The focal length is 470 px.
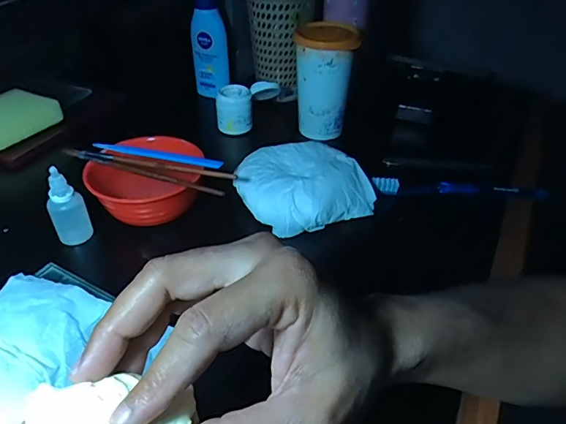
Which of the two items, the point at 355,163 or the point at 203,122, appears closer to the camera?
the point at 355,163

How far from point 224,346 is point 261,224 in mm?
277

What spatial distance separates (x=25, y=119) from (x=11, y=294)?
269 mm

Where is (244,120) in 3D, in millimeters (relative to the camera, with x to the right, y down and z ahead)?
(-48, -114, 580)

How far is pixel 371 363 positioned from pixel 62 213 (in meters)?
0.322

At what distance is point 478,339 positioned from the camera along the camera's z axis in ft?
0.837

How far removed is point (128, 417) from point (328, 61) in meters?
0.433

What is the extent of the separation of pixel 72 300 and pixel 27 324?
3.5cm

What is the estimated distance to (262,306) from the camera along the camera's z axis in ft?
0.605

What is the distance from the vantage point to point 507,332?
266mm

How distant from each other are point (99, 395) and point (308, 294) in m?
0.092

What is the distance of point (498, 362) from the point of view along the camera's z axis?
0.873 ft

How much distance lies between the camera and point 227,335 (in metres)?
0.178

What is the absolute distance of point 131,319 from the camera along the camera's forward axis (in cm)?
19.5

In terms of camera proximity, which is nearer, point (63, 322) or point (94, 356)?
point (94, 356)

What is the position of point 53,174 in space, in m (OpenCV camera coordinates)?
(-0.197, -0.032, 0.401)

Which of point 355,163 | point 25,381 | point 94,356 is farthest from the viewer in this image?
point 355,163

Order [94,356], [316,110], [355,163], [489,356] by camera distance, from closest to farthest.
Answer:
[94,356] → [489,356] → [355,163] → [316,110]

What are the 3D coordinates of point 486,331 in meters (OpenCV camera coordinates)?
(0.112, 0.066, 0.258)

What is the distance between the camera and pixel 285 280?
190 mm

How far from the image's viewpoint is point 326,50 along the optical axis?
0.509 meters

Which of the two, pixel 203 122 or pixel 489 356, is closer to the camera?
pixel 489 356

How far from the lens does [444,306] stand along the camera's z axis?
0.841 feet
